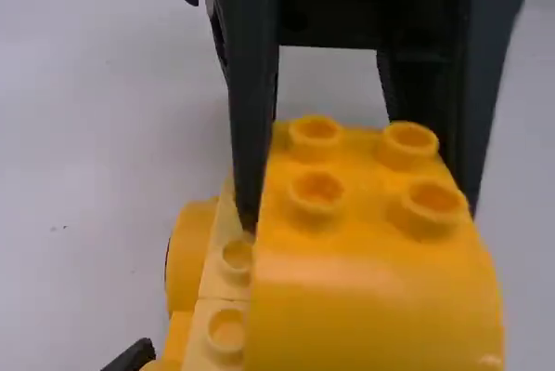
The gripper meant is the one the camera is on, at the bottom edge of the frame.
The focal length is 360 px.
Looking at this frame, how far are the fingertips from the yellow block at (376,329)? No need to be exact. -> 5 centimeters
